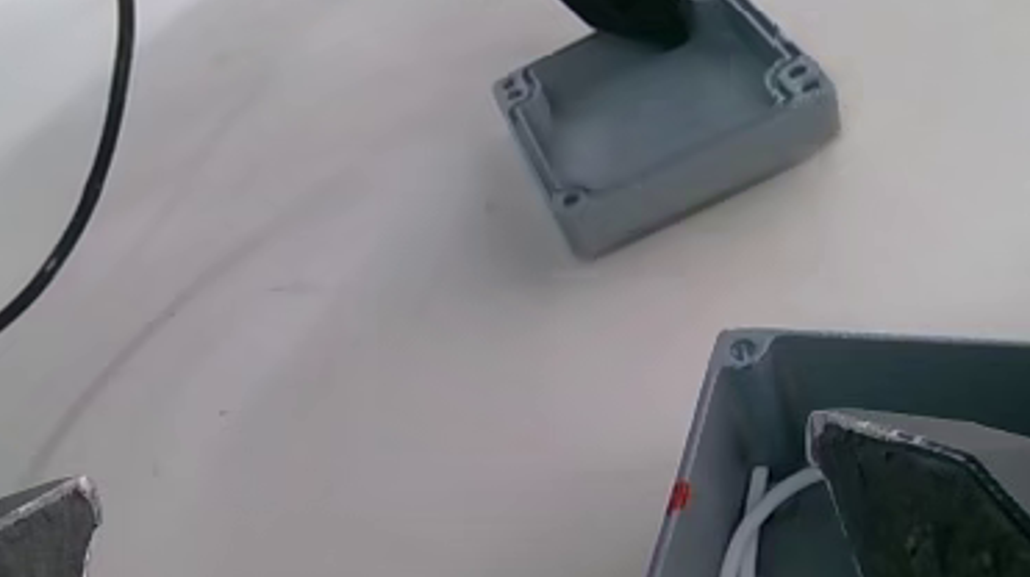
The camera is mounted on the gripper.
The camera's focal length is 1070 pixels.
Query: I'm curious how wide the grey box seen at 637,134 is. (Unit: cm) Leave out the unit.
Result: 7.6
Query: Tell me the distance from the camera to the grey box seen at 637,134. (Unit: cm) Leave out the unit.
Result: 29.7
